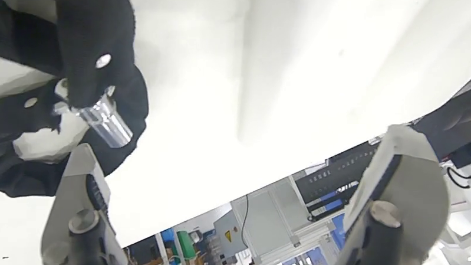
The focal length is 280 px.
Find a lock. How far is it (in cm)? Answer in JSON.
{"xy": [73, 8], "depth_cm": 9.2}
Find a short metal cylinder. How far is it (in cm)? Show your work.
Position in the image: (108, 122)
Endpoints: (95, 131), (120, 115)
Apparent size = sqrt((120 - 95)^2 + (131 - 115)^2) = 30 px
True size ≈ 1.6 cm
Depth = focal length * true size / apparent size = 280 * 1.6 / 30 = 14.9 cm
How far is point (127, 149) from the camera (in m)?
0.199
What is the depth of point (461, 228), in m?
4.231
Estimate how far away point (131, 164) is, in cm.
28.7
